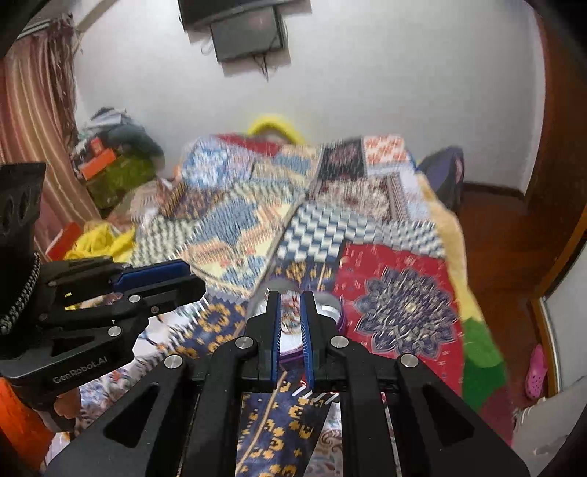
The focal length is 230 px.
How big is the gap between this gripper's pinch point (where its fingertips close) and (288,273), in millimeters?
163

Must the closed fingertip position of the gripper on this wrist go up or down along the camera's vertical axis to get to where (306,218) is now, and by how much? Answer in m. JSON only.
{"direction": "up", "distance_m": 0.076}

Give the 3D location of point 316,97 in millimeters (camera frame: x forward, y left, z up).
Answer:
(1116, -171, 843)

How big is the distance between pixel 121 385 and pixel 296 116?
1423 mm

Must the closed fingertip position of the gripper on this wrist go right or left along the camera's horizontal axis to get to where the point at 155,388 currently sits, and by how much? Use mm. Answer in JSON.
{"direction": "left", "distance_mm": 43}

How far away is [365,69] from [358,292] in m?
1.282

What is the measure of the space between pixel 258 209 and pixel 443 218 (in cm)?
37.4

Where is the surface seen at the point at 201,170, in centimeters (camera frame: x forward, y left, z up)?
(60.5, 24.6, 21.0)

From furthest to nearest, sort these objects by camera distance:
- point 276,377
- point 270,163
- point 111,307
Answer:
point 270,163 > point 111,307 > point 276,377

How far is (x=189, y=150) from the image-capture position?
0.646 m

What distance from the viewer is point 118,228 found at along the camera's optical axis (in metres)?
0.861

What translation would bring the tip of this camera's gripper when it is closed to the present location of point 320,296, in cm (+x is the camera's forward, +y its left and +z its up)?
(9.0, -3.3, -1.7)

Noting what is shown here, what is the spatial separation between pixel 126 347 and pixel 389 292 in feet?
0.796

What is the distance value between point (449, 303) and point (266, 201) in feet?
1.084

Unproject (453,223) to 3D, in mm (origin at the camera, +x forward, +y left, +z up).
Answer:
(382, -350, 41)

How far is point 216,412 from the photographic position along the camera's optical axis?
0.047 m

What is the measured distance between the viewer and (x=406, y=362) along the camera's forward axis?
64 mm

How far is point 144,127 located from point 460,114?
224.8 centimetres

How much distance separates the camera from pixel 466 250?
95.5cm

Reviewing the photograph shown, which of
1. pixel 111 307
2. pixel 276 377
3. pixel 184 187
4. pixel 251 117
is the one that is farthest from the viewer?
pixel 251 117

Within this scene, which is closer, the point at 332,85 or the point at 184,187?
the point at 184,187

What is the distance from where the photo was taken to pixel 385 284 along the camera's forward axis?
239 millimetres

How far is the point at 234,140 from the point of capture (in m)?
0.698

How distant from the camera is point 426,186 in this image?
496 mm

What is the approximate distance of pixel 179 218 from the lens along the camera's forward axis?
53.2 centimetres

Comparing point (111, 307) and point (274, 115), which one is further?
point (274, 115)

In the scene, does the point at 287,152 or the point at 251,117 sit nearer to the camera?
the point at 287,152
